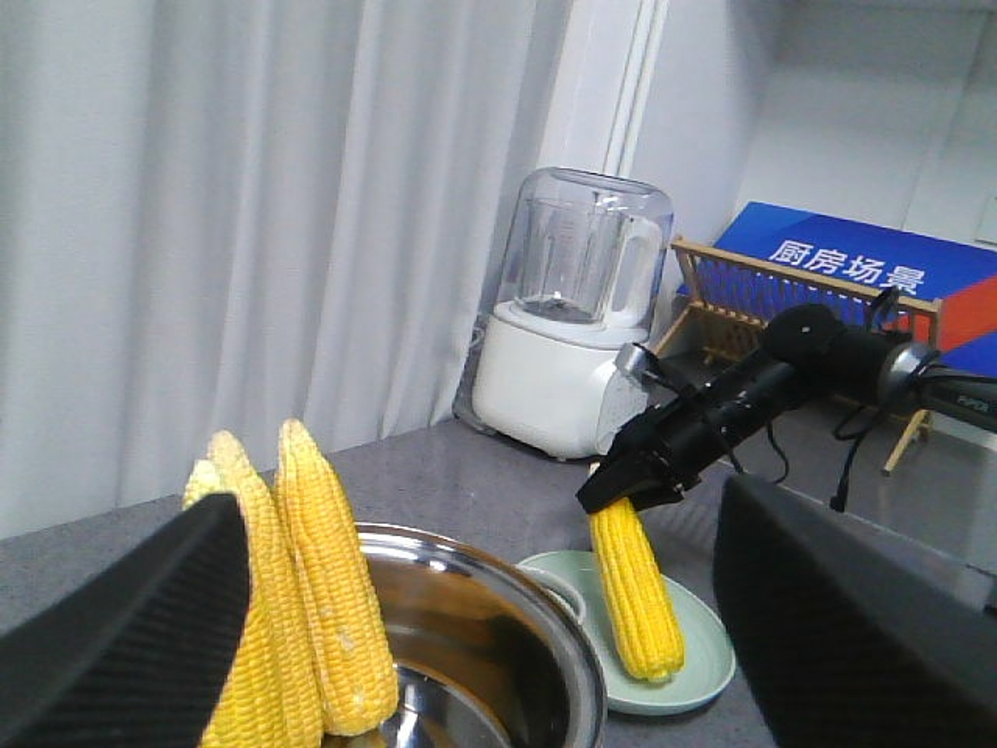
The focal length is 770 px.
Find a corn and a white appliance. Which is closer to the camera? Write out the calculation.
Corn: at (645, 624), depth ≈ 59.7 cm
White appliance: at (589, 232), depth ≈ 99.1 cm
Compare the depths: 59.7 < 99.1
Closer: corn
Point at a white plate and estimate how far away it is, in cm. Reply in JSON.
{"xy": [711, 663], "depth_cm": 63.8}
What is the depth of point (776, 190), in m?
1.579
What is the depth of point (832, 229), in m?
1.488
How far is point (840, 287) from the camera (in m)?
1.178
